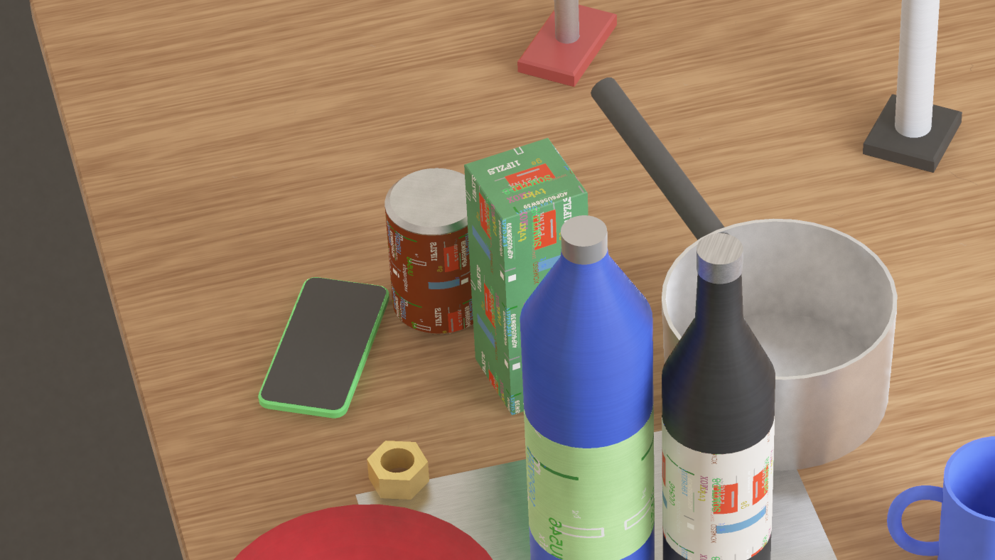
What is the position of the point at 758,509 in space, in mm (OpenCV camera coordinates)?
(178, 156, 2314)

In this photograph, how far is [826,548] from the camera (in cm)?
239.8

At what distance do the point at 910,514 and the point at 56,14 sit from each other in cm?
90.2

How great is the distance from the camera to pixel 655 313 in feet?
8.473

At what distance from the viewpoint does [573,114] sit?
2.758 meters

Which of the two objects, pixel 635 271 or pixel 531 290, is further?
pixel 635 271

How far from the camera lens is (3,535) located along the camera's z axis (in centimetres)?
352.4

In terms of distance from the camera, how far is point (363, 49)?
2829 millimetres

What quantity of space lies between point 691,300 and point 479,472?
209mm

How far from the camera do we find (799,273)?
2542 millimetres

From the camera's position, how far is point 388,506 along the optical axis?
241.4 centimetres

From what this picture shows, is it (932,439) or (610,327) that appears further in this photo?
(932,439)

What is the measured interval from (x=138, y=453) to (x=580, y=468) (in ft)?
4.588

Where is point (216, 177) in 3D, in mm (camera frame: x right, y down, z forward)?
(-225, -82, 2717)

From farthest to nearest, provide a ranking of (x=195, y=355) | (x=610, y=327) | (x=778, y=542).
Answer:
(x=195, y=355) → (x=778, y=542) → (x=610, y=327)

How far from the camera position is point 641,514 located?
2.331 metres

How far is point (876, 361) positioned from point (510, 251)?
0.274 meters

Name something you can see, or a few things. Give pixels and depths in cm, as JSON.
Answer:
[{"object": "mug", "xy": [958, 507], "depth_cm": 229.6}, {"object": "can", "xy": [430, 251], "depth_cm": 251.0}]
